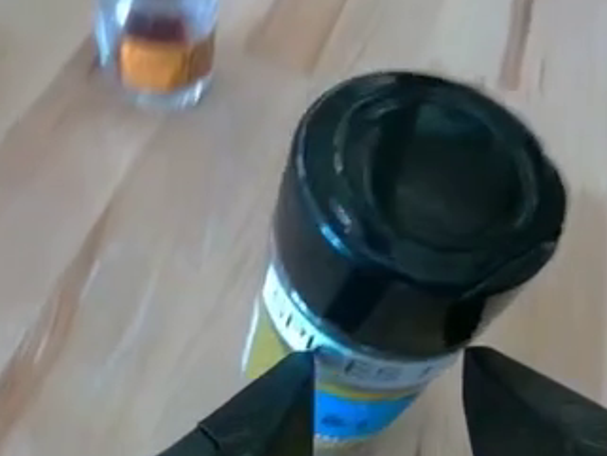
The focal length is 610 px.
the jar at (407, 226) depth	9.0 cm
range the spot at pixel (388, 315) to the jar at (407, 226)	1.4 cm
depth of the spot at pixel (388, 315)	9.1 cm
depth to the spot at pixel (398, 337)	9.5 cm
depth reading for the spot at pixel (568, 246)	22.9 cm
larger camera distance the spot at pixel (524, 186) or the spot at pixel (364, 436)	the spot at pixel (364, 436)
